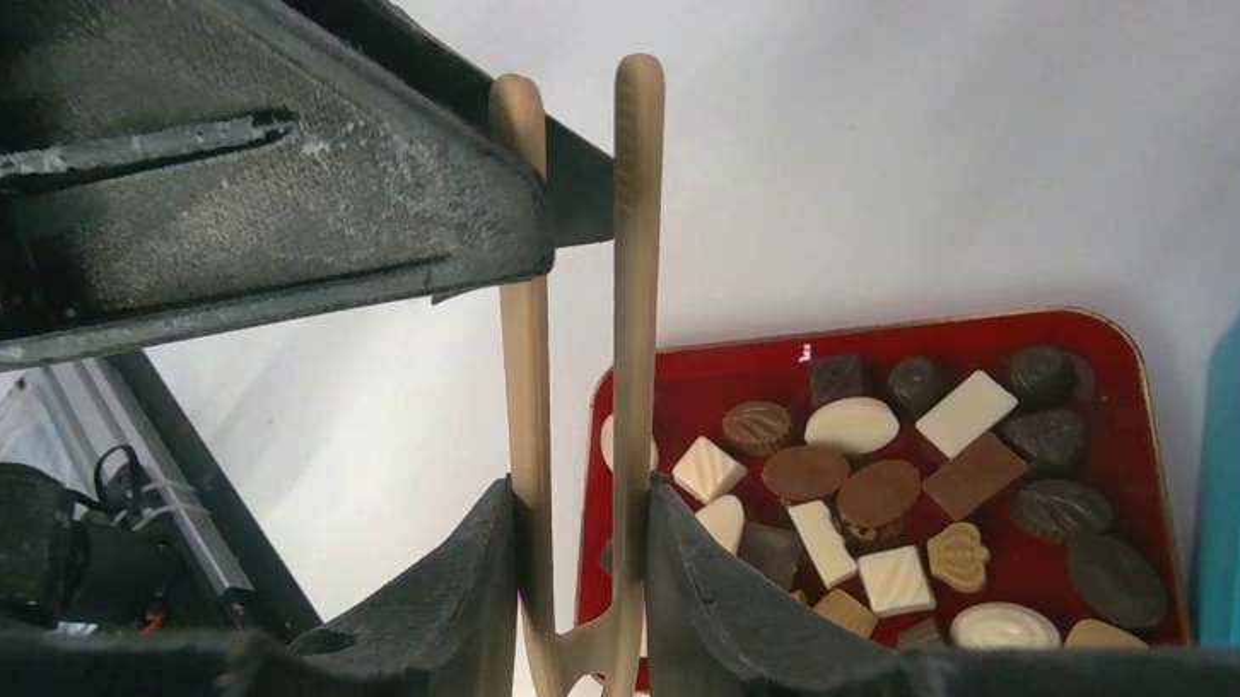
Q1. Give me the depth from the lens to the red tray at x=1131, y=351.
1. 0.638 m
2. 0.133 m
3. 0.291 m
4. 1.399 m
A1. 3.

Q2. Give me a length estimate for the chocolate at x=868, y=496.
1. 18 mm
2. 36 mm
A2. 2.

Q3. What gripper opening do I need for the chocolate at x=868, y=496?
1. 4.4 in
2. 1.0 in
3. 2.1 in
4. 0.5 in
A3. 2.

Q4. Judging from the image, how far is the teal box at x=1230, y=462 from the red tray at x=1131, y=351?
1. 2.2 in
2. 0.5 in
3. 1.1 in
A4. 1.

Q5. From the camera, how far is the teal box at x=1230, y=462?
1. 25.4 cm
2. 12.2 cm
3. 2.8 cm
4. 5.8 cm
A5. 1.

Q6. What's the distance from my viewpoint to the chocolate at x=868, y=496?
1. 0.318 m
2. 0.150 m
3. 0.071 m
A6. 1.

